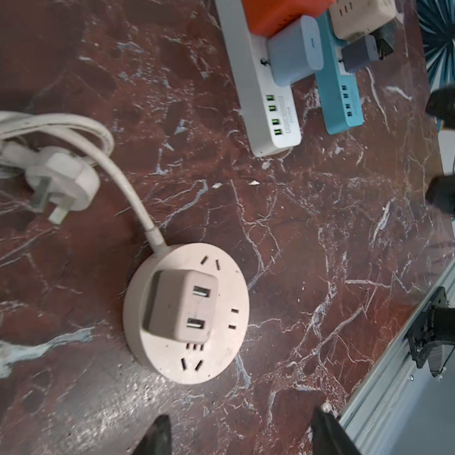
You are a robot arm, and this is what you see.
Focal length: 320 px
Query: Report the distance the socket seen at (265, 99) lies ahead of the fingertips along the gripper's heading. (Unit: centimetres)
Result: 27.2
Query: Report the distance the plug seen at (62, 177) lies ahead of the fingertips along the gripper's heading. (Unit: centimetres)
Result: 11.6
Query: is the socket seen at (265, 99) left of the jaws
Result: Nope
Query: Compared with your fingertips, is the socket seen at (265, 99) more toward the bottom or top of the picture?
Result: Top
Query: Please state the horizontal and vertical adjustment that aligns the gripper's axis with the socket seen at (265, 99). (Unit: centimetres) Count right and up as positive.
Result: (2.1, 7.1)
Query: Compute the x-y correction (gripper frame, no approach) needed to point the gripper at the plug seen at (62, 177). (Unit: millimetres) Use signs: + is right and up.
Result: (-104, 41)
